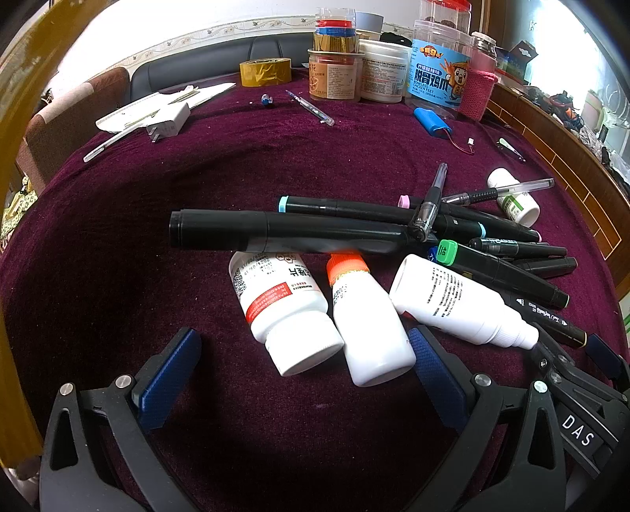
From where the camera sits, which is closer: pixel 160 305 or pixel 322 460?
pixel 322 460

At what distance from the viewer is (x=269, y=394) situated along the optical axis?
9.5 centimetres

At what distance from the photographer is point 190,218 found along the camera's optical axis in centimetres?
7.9

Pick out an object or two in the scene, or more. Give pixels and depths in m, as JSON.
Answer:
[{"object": "orange-capped bottle", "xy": [366, 323], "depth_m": 0.090}, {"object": "white charger plug", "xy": [167, 124], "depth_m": 0.241}, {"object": "long thick black marker", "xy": [284, 232], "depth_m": 0.094}, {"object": "blue battery pack", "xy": [431, 120], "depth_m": 0.246}, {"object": "counter", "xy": [118, 244], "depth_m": 0.146}, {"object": "white tub", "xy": [384, 71], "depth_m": 0.270}]

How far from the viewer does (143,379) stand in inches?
2.56

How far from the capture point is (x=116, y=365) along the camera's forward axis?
95mm

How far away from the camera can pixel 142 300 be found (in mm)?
120

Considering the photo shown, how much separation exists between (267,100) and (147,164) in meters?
0.177

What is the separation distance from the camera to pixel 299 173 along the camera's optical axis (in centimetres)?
18.8

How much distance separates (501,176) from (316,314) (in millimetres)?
217

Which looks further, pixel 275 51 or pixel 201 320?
pixel 275 51

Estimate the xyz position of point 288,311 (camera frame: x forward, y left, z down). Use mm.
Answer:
(87, 5, 19)

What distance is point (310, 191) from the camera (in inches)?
6.87

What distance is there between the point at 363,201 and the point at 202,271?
0.119 metres

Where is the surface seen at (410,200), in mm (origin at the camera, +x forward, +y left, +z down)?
(148, -72, -39)

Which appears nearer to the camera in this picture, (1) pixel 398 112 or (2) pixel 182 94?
(1) pixel 398 112

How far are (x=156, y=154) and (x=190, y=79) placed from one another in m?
1.265

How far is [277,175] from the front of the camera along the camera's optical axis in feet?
0.612
